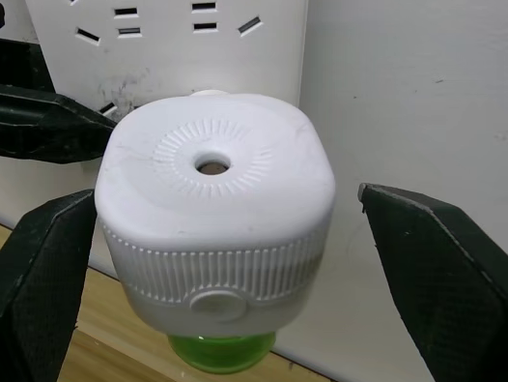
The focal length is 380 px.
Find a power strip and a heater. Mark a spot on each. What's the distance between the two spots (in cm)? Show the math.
Power strip: at (169, 15), depth ≈ 11.4 cm
Heater: at (216, 198), depth ≈ 8.3 cm
Difference across the image ≈ 5.4 cm
Depth difference = 11.4 − 8.3 = 3.1 cm
Straight-line distance = √(difference across the image² + depth difference²) = √(5.4² + 3.1²) = 6.2 cm
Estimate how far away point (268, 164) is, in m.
0.090
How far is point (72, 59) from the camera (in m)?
0.124
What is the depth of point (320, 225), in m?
0.079
